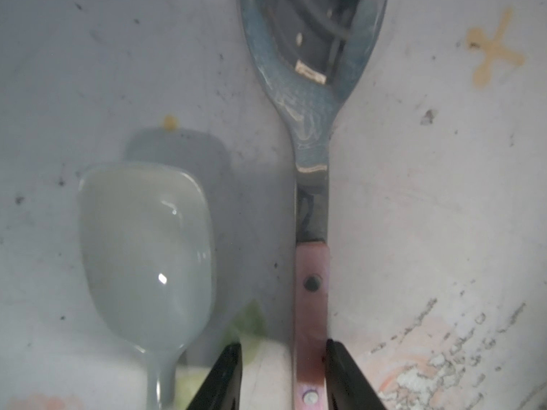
**To separate the metal spoon at (307, 93) from the white ceramic spoon at (145, 224) by inserting the gripper between them, on which side of the white ceramic spoon at (145, 224) does it enter in the image, right or left?**
right

**If the metal spoon at (307, 93) and the white ceramic spoon at (145, 224) swapped places, which one would move rightward in the picture, the white ceramic spoon at (145, 224) or the metal spoon at (307, 93)?**
the white ceramic spoon

**Treating the image as a 2D array with row 0 at the bottom, is the white ceramic spoon at (145, 224) in a lower-numbered row than the metal spoon at (307, 93)?**
yes

